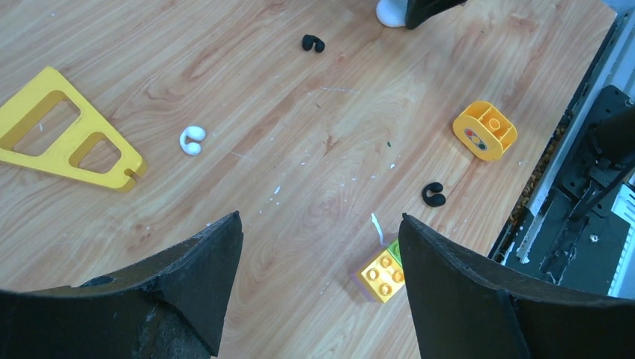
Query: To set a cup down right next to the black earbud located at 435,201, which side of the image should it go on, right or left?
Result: right
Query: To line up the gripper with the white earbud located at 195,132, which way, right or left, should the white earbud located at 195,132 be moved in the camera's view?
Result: right
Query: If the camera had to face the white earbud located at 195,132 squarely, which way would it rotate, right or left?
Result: left
